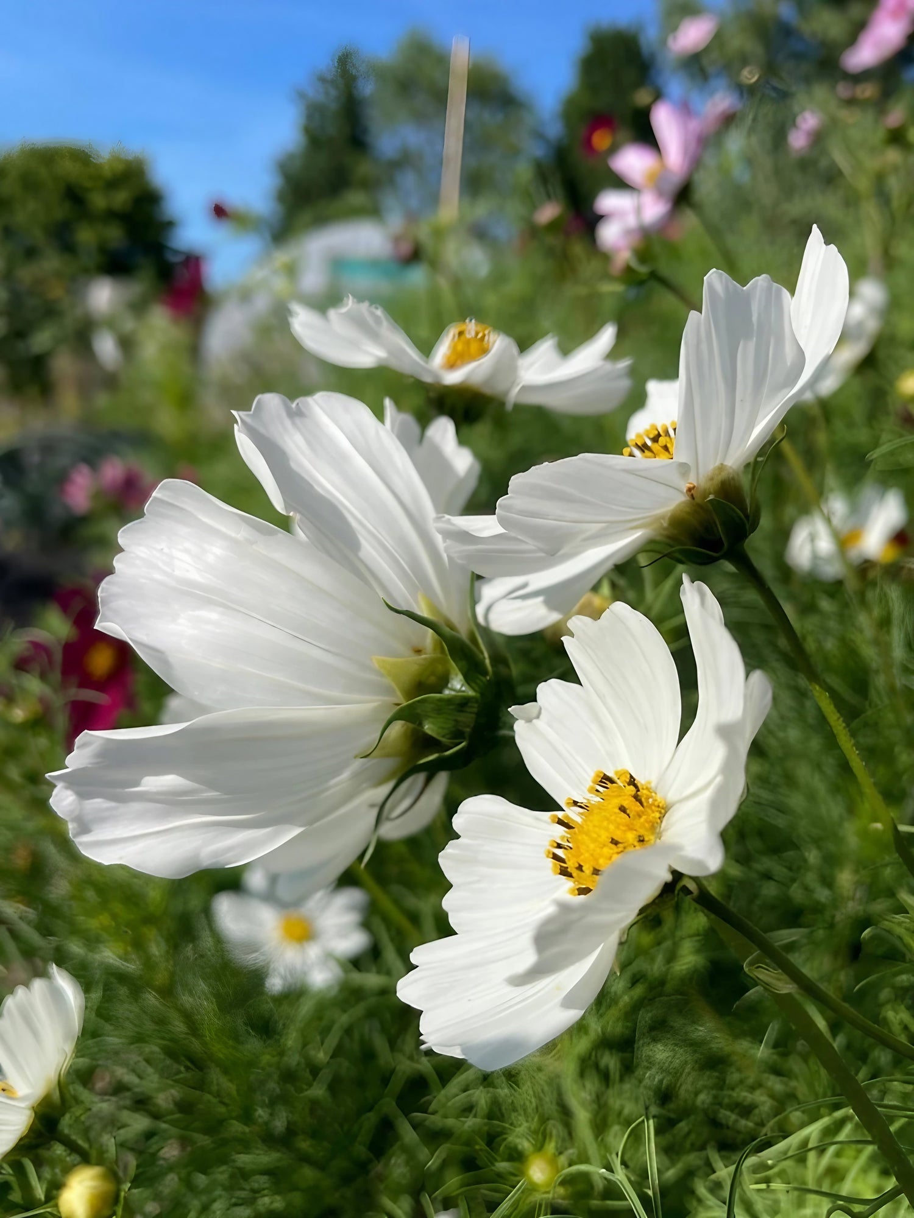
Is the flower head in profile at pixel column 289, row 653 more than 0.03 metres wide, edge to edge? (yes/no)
Yes
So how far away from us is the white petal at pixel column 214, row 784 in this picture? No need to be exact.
0.17 metres
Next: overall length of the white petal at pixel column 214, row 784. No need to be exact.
0.04 metres
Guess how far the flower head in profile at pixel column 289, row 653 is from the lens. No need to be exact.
0.18 metres
